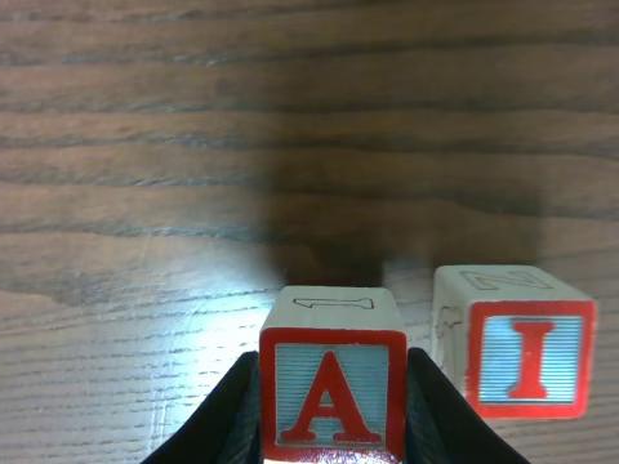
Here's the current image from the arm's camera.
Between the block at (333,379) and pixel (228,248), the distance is 0.056 m.
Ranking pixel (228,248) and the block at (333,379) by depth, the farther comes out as pixel (228,248).
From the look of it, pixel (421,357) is 0.083 m from the camera.
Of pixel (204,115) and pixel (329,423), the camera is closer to pixel (329,423).
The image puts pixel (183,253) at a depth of 0.125 m.
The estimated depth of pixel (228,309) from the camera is 0.128 m.
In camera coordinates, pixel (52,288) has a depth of 0.129 m.
